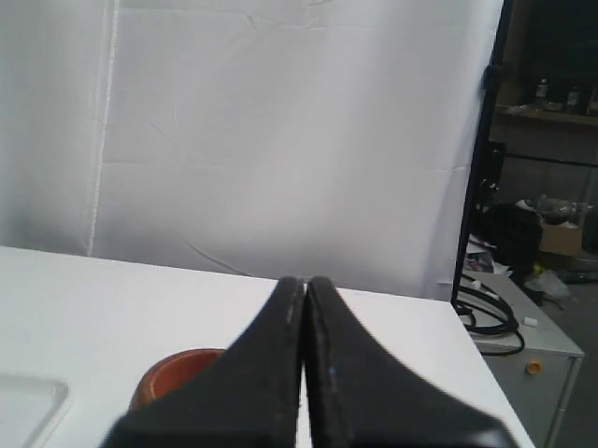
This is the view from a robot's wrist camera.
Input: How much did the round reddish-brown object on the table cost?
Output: Can't tell from the photo.
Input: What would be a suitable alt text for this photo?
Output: A gripper's dark fingers reach over a tabletop with a round object on it, in front of a pale backdrop.
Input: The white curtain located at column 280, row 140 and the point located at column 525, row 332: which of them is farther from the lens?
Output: the point located at column 525, row 332
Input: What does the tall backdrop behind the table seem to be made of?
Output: Plastic sheeting or fabric
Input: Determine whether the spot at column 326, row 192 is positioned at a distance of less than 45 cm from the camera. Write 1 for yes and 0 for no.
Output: 0
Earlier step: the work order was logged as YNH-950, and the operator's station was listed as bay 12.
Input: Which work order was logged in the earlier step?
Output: The work order logged was YNH-950.
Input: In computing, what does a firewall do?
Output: A firewall monitors network traffic and blocks connections that its rules don't allow.
